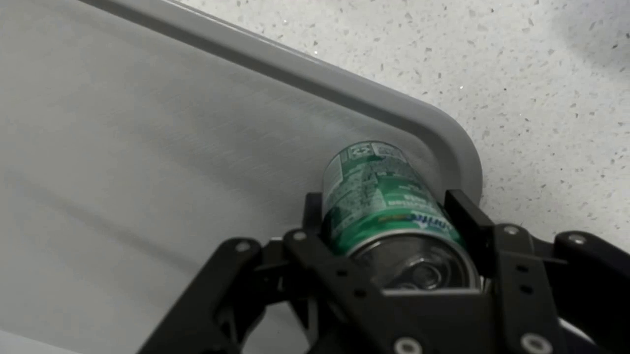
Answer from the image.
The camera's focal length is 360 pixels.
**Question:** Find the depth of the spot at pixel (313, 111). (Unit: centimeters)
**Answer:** 20.9 centimeters

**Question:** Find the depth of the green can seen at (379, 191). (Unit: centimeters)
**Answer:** 14.7 centimeters

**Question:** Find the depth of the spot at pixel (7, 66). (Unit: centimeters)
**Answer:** 20.7 centimeters

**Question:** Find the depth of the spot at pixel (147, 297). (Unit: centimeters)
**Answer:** 26.6 centimeters

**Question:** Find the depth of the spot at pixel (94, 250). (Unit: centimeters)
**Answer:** 25.2 centimeters

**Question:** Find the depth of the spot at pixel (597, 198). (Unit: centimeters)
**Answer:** 22.6 centimeters

